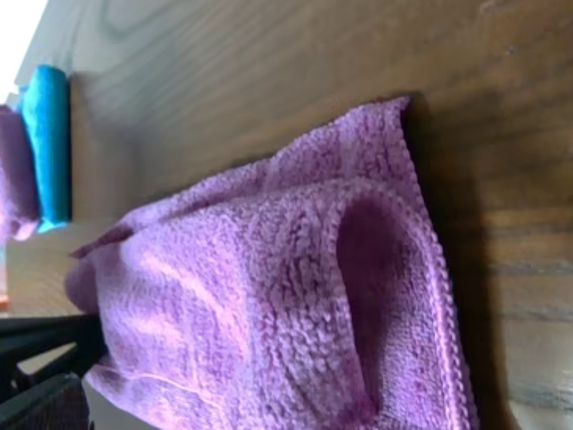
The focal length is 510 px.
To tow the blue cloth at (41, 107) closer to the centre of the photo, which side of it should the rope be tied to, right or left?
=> Right
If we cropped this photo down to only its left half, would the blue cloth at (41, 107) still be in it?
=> Yes
